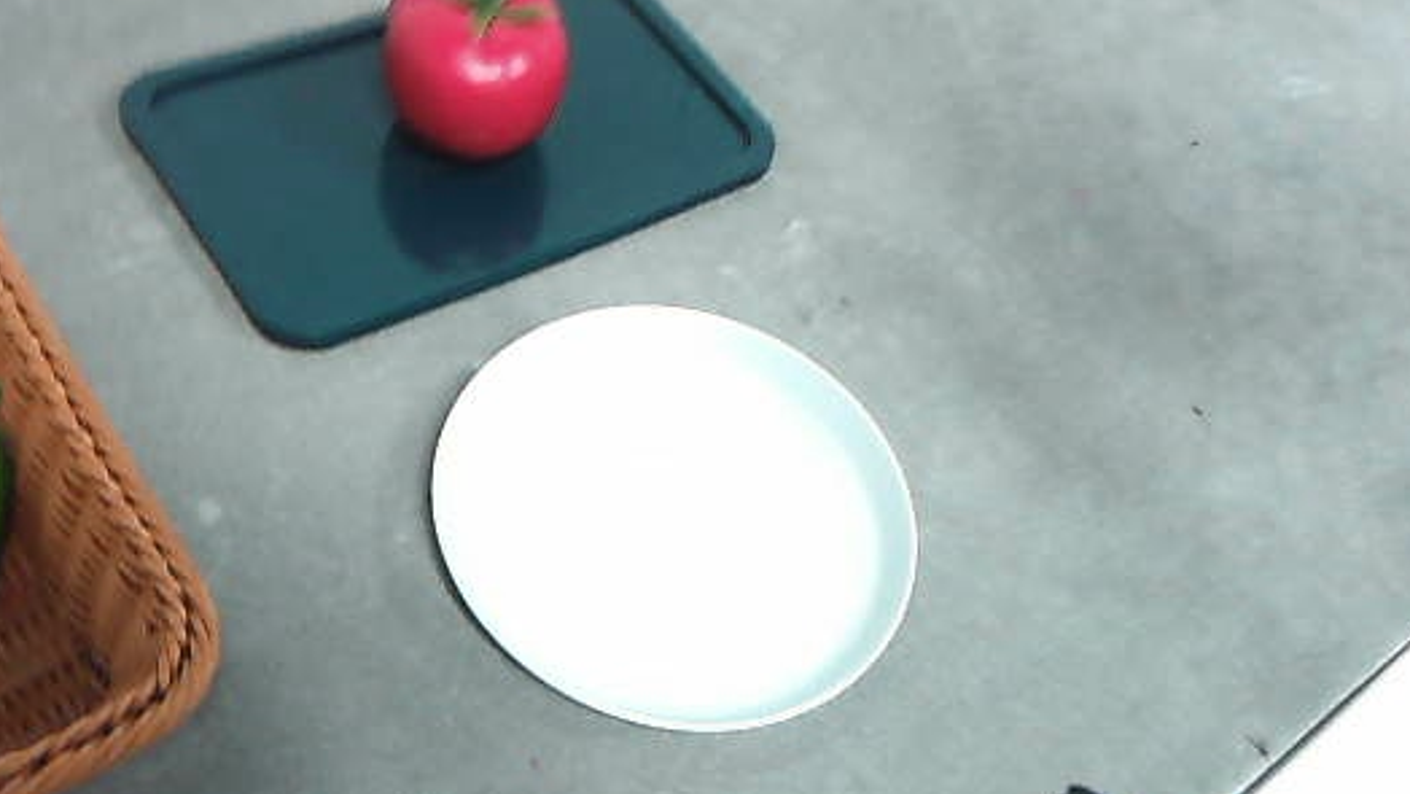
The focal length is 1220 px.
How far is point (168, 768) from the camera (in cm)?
39.6
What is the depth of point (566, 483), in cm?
47.3
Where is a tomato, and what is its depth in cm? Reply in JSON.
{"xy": [477, 52], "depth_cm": 49.8}
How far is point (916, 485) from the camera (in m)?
0.507
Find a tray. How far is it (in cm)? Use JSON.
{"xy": [291, 170], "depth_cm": 52.7}
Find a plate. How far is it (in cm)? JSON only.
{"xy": [676, 515], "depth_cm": 47.5}
